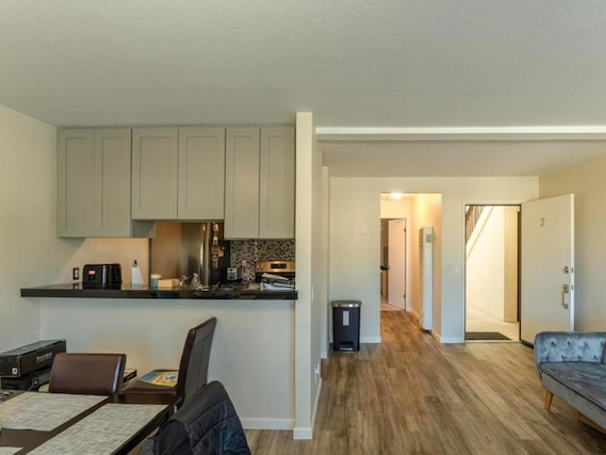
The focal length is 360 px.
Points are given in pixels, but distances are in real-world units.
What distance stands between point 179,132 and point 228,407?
239 cm

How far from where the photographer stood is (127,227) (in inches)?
122

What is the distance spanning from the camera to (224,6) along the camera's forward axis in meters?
1.49

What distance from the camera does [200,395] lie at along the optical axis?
4.03 ft

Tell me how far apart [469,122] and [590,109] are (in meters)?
0.79

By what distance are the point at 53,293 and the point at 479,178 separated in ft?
17.0

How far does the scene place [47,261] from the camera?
10.1 feet

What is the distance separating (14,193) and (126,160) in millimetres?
805

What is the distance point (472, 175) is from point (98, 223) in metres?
4.58

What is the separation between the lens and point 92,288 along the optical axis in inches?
115

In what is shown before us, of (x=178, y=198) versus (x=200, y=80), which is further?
(x=178, y=198)

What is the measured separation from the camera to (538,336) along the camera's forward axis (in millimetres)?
3160

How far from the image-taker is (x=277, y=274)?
4587 mm

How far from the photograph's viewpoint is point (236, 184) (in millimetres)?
3001

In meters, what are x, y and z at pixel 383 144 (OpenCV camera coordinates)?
(0.77, -0.79, 3.45)

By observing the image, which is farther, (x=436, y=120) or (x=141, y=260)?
(x=141, y=260)

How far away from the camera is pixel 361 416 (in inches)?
121

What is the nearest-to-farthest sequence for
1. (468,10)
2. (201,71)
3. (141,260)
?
(468,10) → (201,71) → (141,260)

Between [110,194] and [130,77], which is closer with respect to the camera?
[130,77]

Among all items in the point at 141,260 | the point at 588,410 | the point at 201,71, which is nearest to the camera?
the point at 201,71

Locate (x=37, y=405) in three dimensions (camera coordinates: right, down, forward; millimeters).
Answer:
(-1205, 809, 1694)

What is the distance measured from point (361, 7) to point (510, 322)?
6.42m

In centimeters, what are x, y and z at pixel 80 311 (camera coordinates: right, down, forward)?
(-182, 69, 303)
